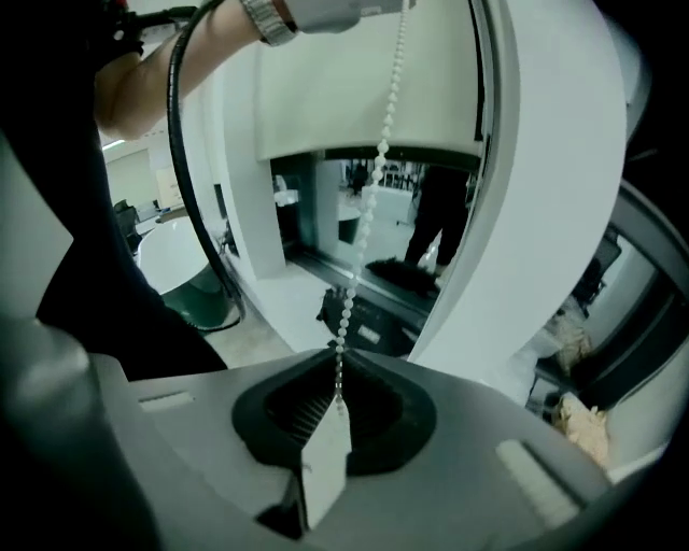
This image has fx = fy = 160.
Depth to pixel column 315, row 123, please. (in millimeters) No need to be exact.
about 309 millimeters
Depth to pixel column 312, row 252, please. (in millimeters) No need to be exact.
about 957 millimeters
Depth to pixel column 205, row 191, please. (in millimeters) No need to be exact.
about 1410 millimeters
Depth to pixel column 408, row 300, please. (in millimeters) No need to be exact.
about 658 millimeters
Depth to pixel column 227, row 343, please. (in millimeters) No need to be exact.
about 871 millimeters
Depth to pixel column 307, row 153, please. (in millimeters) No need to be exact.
about 711 millimeters
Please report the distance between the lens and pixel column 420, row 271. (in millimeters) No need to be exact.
about 743 millimeters
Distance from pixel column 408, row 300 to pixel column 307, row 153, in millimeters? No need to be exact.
about 860 millimeters
